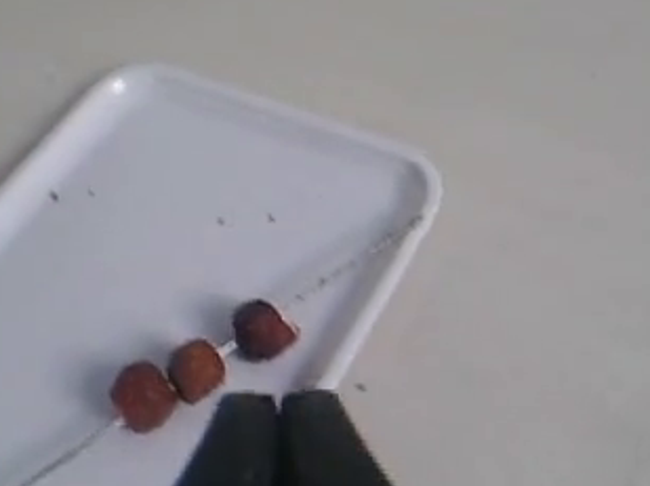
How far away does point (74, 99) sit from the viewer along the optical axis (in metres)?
0.552

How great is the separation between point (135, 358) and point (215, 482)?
35.8cm

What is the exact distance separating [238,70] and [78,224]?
127 mm

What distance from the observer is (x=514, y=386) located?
1.398 feet

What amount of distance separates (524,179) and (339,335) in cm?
12.2

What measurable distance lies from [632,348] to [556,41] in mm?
190

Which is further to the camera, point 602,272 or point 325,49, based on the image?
point 325,49

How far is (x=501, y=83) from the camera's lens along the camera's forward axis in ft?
1.754

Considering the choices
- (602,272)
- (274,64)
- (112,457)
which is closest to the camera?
(112,457)

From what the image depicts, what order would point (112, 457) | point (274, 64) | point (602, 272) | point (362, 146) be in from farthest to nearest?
point (274, 64) > point (362, 146) > point (602, 272) > point (112, 457)

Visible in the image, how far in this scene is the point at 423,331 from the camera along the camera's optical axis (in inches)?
17.52

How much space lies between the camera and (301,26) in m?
0.574

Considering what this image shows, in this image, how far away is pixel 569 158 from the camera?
49.9 cm

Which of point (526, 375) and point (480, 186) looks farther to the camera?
point (480, 186)

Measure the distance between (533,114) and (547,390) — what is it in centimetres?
15.5

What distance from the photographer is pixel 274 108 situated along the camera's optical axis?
520 mm

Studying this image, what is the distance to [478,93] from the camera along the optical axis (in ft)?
1.741

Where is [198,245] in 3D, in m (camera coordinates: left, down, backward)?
(0.059, 0.001, -0.480)

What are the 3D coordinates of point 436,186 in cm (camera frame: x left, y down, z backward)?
(-5.2, -2.7, -48.4)

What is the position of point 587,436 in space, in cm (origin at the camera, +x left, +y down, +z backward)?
(-10.0, 7.4, -41.0)

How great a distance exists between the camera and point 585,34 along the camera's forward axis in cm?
55.2

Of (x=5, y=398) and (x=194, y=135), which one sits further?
(x=194, y=135)

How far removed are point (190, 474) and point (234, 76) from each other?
1.544 feet
